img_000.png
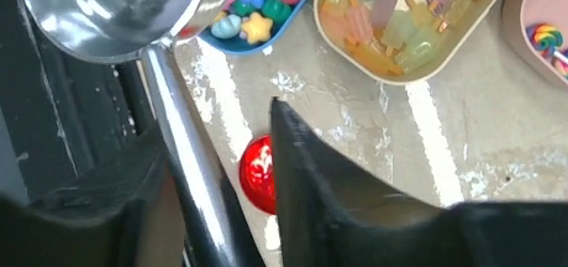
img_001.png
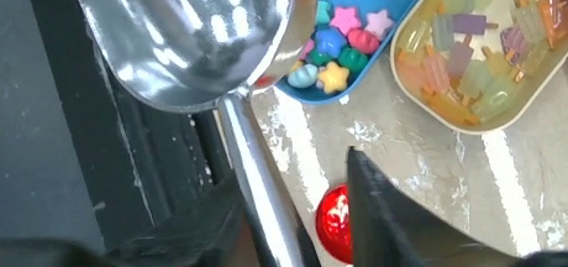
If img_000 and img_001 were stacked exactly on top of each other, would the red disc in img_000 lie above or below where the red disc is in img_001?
above
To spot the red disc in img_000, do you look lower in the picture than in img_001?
no
